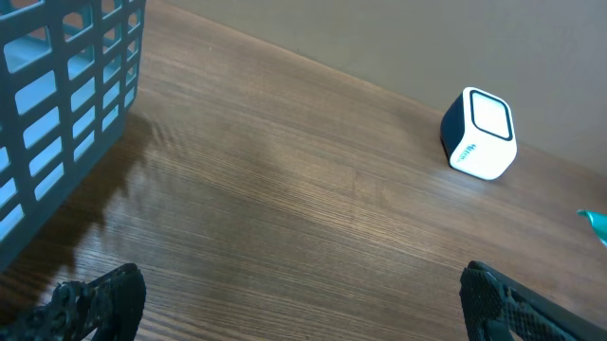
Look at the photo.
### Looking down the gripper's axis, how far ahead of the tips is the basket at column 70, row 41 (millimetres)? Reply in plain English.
101 mm along the approach axis.

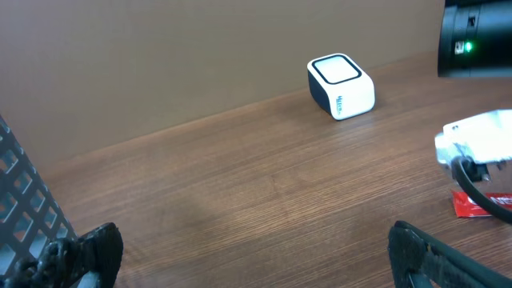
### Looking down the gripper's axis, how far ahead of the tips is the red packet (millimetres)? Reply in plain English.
143 mm along the approach axis.

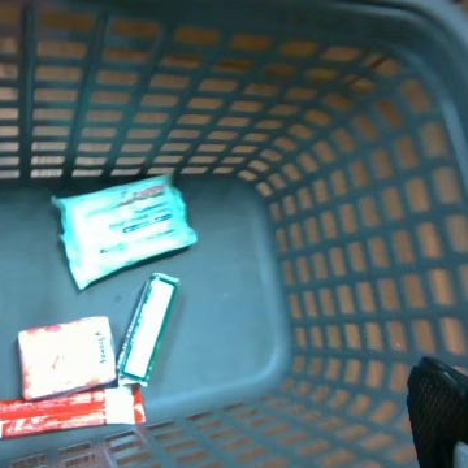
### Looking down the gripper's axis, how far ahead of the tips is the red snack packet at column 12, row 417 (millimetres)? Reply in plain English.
165 mm along the approach axis.

